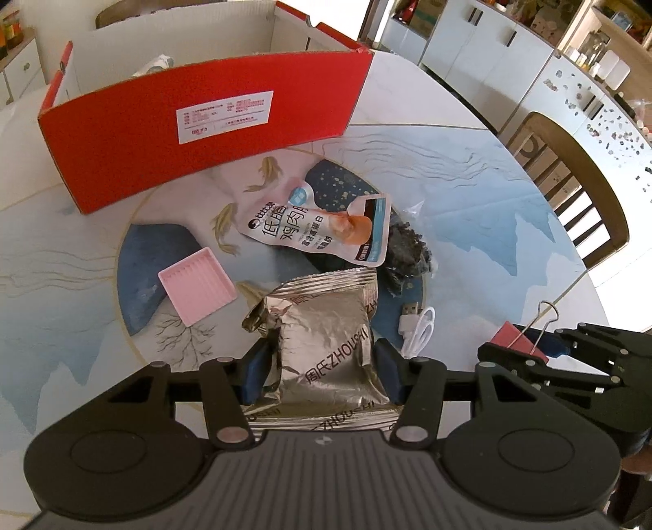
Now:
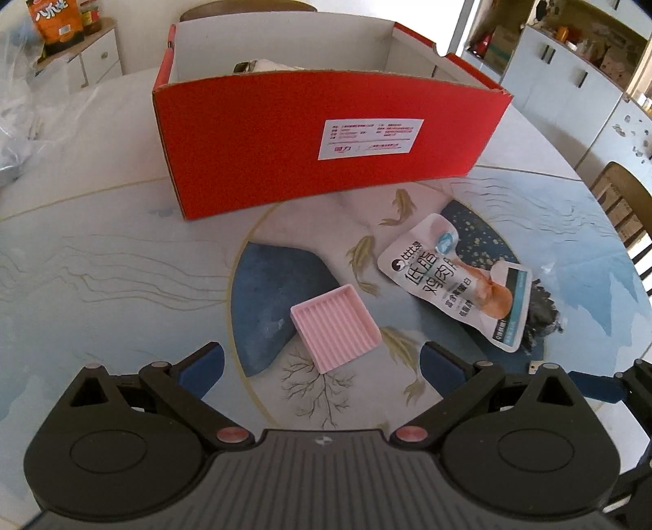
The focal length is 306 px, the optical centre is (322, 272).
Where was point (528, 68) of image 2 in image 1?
[455, 31]
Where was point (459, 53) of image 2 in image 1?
[383, 21]
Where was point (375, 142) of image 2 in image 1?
[228, 119]
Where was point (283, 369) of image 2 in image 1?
[157, 327]
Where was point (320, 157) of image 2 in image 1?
[181, 142]
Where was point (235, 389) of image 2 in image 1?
[122, 347]
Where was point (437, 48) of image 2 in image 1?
[310, 20]
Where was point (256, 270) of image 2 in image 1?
[136, 247]
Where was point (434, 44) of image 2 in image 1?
[307, 16]
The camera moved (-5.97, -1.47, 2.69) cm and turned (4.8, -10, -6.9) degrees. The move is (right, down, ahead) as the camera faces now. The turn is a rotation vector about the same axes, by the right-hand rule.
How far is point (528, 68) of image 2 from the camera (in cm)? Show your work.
Same point in image 1: (455, 31)
Lens distortion: too large to triangulate
Depth ≈ 152.3 cm
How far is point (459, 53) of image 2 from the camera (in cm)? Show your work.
Same point in image 1: (383, 21)
Lens distortion: too large to triangulate
Depth ≈ 217.8 cm
